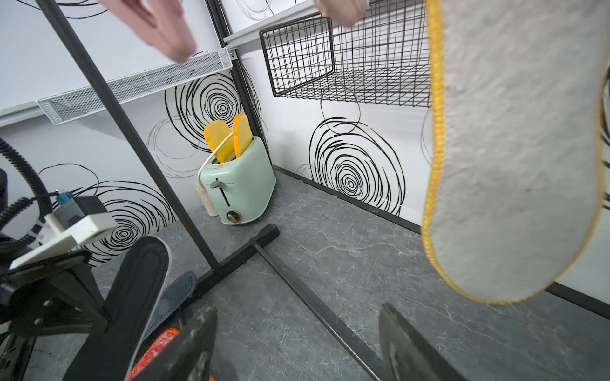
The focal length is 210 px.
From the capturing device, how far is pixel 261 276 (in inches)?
17.41

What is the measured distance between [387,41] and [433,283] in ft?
1.231

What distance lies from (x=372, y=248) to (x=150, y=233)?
72.8 centimetres

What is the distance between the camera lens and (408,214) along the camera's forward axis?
489 mm

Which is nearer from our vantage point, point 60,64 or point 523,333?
point 523,333

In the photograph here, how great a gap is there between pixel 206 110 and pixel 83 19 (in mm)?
329

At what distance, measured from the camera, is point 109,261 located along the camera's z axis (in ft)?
2.008

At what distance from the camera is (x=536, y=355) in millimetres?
251

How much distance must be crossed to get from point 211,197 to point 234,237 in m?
0.115

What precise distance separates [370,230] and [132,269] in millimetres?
412

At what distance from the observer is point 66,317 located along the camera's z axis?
0.800 feet

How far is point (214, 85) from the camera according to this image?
0.728 metres

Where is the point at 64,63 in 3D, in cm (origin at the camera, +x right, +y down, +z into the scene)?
(-57.0, -28.7, 51.6)

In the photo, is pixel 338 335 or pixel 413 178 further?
pixel 413 178

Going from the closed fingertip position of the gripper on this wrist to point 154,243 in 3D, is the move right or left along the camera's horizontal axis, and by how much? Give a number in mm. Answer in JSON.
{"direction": "left", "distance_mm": 174}

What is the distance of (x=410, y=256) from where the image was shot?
15.49 inches

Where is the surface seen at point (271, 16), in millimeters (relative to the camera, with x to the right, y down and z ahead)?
(-63, -373, 491)

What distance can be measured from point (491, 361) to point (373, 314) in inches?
5.47

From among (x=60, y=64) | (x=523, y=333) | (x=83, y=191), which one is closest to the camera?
(x=523, y=333)

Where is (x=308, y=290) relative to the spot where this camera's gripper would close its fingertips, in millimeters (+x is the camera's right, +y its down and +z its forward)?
(17, 123, 297)

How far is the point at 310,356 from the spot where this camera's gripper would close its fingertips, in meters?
0.277

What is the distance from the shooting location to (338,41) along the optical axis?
394 millimetres

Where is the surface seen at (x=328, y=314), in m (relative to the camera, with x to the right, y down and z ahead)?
(0.048, 0.190, 0.349)

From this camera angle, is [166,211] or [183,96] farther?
[166,211]

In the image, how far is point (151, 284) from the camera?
24.6 centimetres

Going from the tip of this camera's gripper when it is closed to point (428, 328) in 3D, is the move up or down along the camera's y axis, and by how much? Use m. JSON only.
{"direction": "down", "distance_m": 0.131}

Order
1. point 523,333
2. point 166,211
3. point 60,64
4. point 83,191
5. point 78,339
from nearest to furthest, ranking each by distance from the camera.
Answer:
point 523,333
point 78,339
point 60,64
point 83,191
point 166,211
